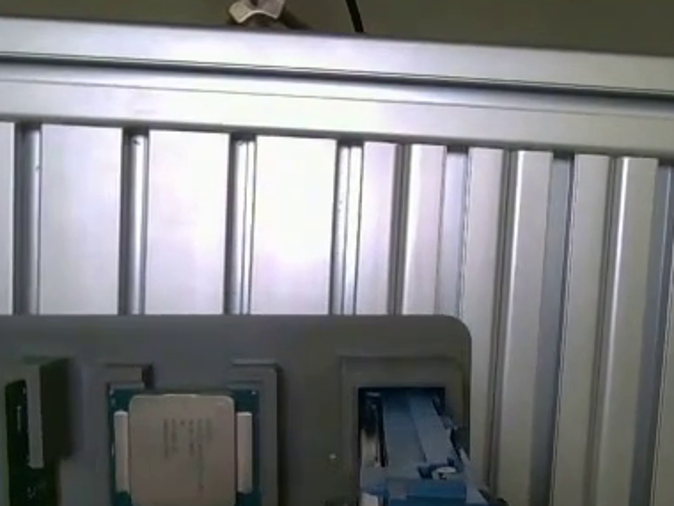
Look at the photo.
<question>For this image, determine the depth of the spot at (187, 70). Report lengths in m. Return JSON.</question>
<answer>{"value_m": 0.264}</answer>
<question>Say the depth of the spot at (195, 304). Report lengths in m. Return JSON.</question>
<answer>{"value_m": 0.262}</answer>
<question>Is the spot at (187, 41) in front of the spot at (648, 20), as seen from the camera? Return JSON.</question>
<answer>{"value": true}</answer>
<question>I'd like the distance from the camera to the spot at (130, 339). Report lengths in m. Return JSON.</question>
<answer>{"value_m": 0.256}</answer>
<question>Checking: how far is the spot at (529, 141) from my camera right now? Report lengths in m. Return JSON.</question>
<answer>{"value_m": 0.262}</answer>
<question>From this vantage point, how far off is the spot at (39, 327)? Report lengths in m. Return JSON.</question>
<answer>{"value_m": 0.258}</answer>
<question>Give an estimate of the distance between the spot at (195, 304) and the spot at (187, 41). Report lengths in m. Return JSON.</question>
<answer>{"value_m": 0.095}</answer>
